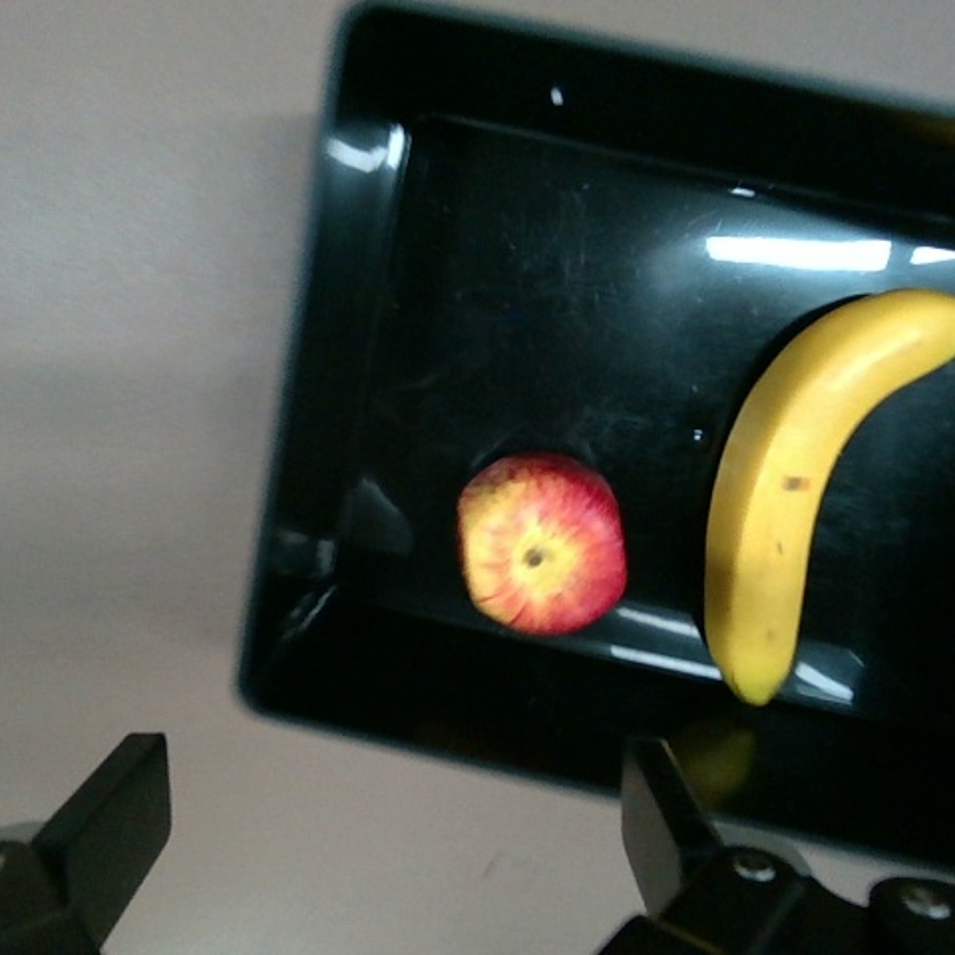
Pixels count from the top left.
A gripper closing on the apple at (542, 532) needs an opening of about 0.06 meters.
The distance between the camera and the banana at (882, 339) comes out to 0.29 meters.
